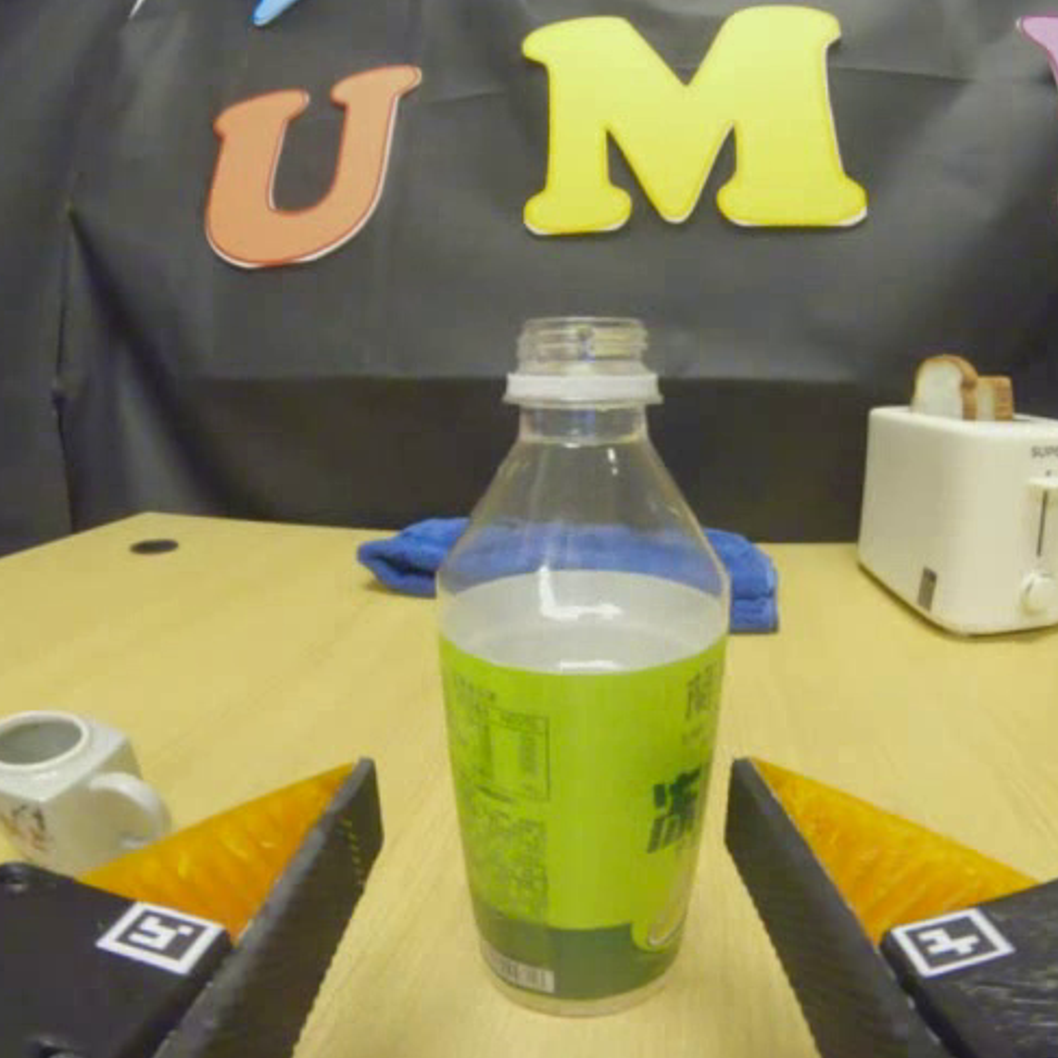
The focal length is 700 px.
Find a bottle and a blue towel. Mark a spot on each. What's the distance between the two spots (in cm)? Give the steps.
Bottle: pixel (585, 576), depth: about 13.1 cm
Blue towel: pixel (400, 555), depth: about 54.2 cm
Difference across the image: about 14.9 cm
Depth difference = 54.2 - 13.1 = 41.1 cm
Total distance = sqrt(difference across the image^2 + depth difference^2) = sqrt(14.9^2 + 41.1^2) = 43.7 cm
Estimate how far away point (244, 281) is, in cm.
81.9
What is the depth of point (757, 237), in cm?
62.9
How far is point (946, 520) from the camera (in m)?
0.427
